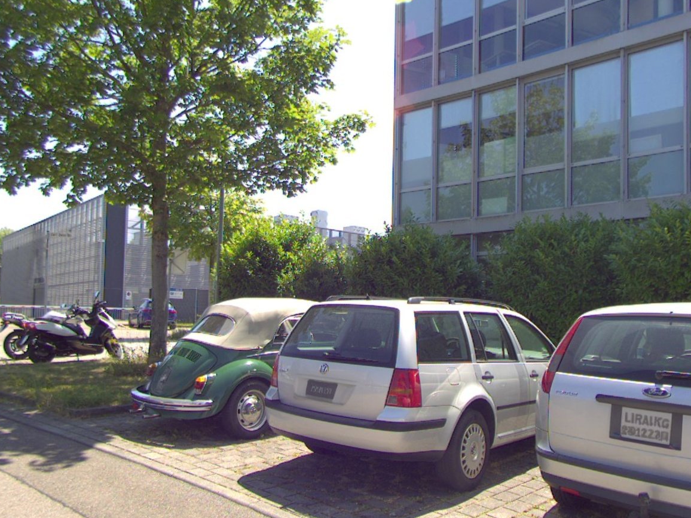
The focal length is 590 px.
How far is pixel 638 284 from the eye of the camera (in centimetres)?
884

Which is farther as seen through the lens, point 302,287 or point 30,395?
point 302,287

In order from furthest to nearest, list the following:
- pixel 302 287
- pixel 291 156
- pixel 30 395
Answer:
pixel 302 287
pixel 291 156
pixel 30 395

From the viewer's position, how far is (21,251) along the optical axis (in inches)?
2369

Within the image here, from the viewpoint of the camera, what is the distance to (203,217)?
20.2 meters

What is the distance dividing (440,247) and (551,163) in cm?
419

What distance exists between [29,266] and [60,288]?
10.9 metres

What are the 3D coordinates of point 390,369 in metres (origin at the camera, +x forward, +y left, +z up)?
(4.26, -0.33, -0.77)

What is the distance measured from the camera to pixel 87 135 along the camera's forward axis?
883cm

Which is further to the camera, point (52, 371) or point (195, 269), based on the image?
point (195, 269)

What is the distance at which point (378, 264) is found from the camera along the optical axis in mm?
11916

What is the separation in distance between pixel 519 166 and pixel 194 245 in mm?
10963

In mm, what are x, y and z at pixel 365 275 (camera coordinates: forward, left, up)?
(12215, -416, -334)

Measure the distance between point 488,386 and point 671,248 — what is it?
504 cm

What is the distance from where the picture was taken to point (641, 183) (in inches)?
508

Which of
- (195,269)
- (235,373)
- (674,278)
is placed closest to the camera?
(235,373)

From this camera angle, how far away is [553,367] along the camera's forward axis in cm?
382

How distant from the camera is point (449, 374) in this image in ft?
14.9

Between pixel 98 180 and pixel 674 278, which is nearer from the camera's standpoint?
pixel 674 278

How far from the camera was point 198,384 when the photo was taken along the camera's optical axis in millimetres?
5880

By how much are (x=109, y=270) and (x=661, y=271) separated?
1638 inches

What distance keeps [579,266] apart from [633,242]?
111cm

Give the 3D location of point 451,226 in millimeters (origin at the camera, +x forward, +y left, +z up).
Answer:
(15536, -2766, 818)
